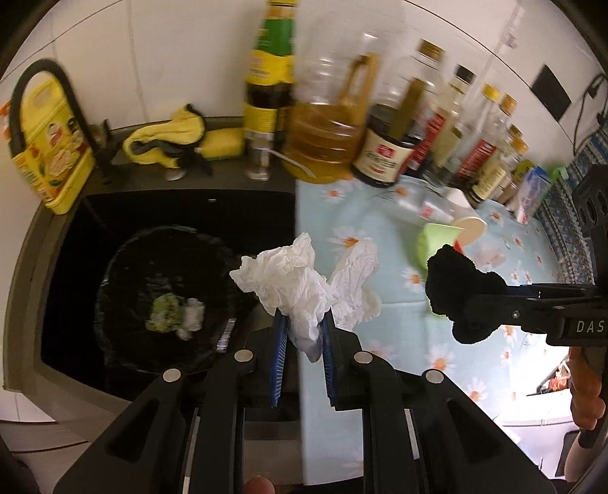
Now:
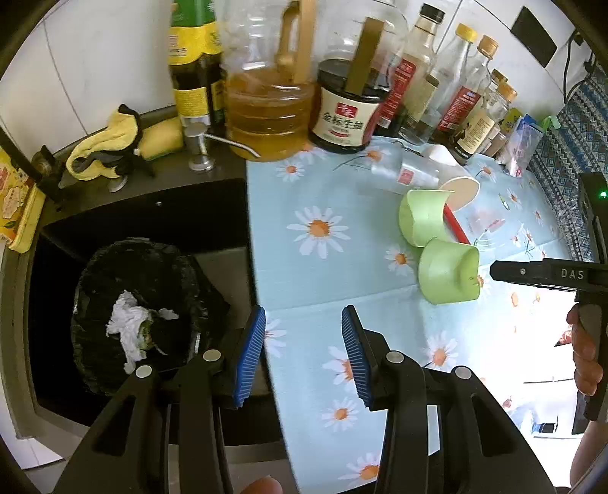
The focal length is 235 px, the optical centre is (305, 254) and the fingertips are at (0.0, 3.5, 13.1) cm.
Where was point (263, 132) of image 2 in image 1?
[317, 157]
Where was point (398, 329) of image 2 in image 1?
[407, 336]
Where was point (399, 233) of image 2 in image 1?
[415, 258]
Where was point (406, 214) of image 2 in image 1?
[422, 243]
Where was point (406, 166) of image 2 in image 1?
[427, 203]
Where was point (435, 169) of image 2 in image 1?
[450, 208]
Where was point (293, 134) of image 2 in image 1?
[340, 164]
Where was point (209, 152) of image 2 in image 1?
[269, 166]
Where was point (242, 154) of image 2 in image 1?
[294, 173]
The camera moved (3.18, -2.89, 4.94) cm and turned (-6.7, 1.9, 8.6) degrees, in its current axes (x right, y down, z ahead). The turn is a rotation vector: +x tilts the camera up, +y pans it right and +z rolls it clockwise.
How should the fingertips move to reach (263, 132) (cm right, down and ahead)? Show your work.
In image 1: (317, 157)
Lens distortion: too large to triangulate
Estimated depth ≈ 24.0 cm
Right of the camera ≈ -4.8 cm
Down from the camera ≈ -14.0 cm
From the fingertips = (right, down, depth) - fingertips = (-4.8, -14.0, 24.0) - (0.0, 3.5, 13.1) = (-4.8, -17.5, 10.9) cm
Between the fingers? no
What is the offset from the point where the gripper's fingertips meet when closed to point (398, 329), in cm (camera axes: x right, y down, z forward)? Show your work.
In image 1: (407, 336)
Lens distortion: large, but it has little effect on this depth
Without the rotation = (407, 336) rotated by (6.7, -1.9, -8.6) degrees = (404, 291)
Parallax in y = 291 - 329 = -38 px
Pixels from centre = 291 - 254 = 37 px
Depth = (focal length * move down - pixels from centre * move ahead) / parallax = (235 * (-2.89) - 37 * 4.94) / (-38) = (-679.15 - 182.78) / (-38) = -861.93 / (-38) = 22.7 cm
Right of the camera ≈ 9.9 cm
Down from the camera ≈ 8.0 cm
From the fingertips = (right, down, depth) - fingertips = (9.9, 8.0, 22.7) - (0.0, 3.5, 13.1) = (9.9, 4.5, 9.6) cm
Between the fingers? no
